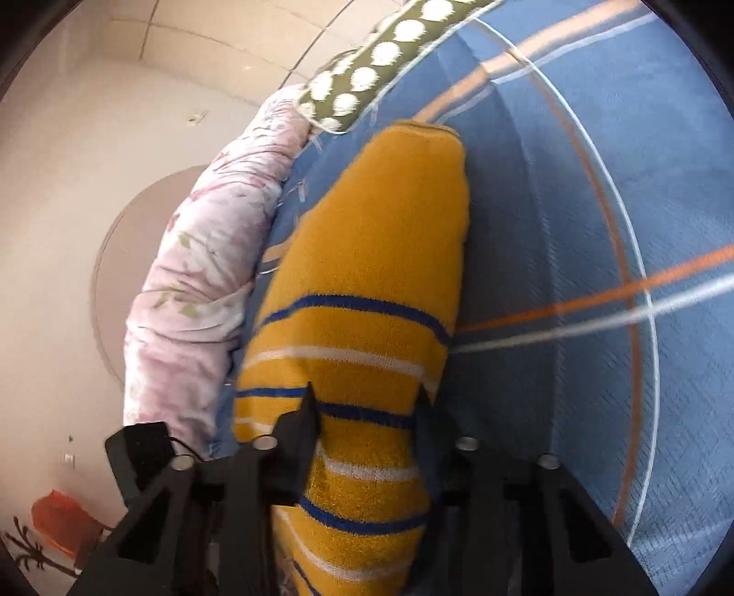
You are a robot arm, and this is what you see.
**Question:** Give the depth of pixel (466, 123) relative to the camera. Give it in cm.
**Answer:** approx. 16.2 cm

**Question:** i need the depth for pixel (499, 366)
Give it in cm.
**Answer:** approx. 10.1 cm

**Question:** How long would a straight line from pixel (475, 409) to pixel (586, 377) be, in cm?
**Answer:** approx. 4.7 cm

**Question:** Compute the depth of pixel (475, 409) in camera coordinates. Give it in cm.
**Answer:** approx. 10.3 cm

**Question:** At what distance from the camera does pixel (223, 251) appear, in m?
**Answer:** approx. 0.491 m

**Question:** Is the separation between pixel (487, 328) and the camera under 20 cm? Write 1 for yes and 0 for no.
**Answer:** 1

